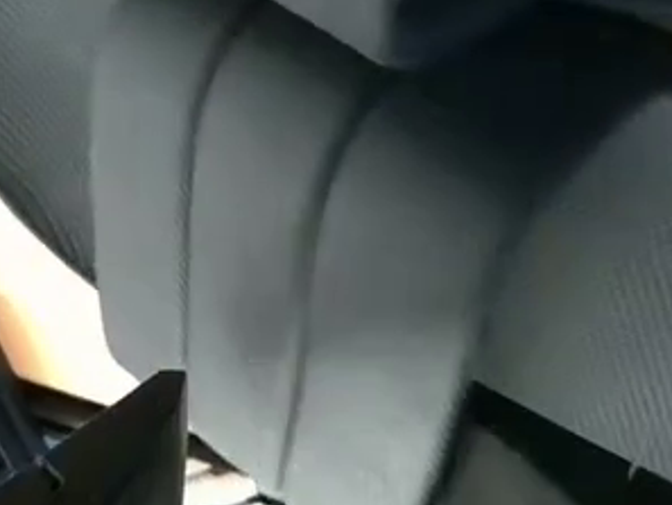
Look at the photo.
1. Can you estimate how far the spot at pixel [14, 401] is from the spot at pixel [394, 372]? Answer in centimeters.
About 22.9 centimeters apart.
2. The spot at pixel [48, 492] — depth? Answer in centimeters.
6.2 centimeters.
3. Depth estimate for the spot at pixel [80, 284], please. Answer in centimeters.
That's 23.1 centimeters.
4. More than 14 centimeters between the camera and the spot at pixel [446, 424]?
No.
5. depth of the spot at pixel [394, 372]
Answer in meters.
Depth: 0.098 meters.
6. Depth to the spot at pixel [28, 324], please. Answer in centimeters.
Looks like 25.7 centimeters.
